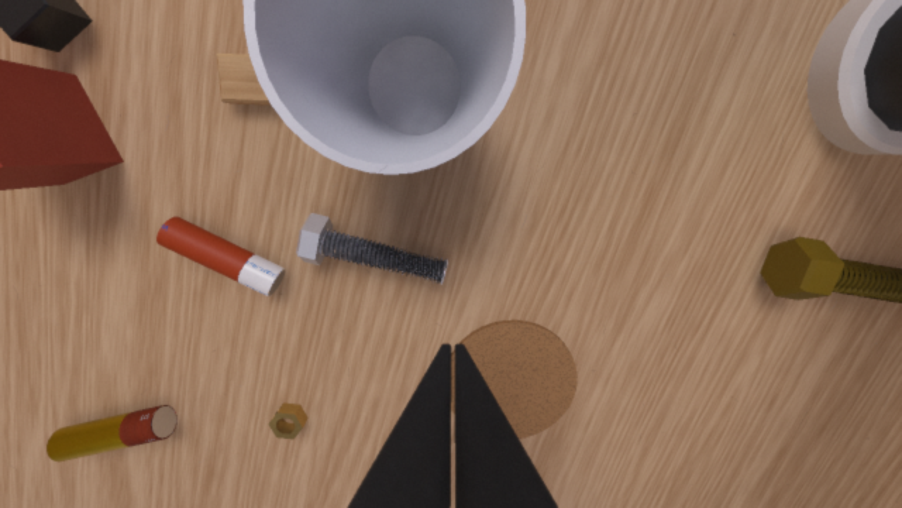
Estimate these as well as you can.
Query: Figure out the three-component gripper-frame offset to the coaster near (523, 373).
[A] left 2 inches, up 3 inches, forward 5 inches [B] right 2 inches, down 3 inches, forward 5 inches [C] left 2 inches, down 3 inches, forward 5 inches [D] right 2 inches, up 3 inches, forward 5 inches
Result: B
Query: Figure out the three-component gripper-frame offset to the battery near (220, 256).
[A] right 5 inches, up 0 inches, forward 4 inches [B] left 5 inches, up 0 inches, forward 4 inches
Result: B
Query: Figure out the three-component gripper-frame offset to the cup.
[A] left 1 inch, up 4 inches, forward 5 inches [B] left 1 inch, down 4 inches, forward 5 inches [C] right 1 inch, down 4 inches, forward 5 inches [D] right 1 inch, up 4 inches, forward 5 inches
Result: A
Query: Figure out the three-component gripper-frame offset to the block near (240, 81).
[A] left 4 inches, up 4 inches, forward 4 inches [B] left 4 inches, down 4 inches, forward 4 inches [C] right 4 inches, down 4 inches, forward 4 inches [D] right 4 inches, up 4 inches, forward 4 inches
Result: A
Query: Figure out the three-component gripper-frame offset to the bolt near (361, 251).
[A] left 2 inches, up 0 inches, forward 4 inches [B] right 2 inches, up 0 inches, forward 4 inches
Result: A
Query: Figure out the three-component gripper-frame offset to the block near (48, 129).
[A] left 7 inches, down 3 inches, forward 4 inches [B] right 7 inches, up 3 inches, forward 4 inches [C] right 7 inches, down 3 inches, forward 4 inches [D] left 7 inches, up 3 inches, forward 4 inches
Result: D
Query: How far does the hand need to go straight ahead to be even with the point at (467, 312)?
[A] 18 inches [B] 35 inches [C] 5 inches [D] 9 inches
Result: C
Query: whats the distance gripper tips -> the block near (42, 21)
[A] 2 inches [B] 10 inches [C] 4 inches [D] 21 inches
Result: B
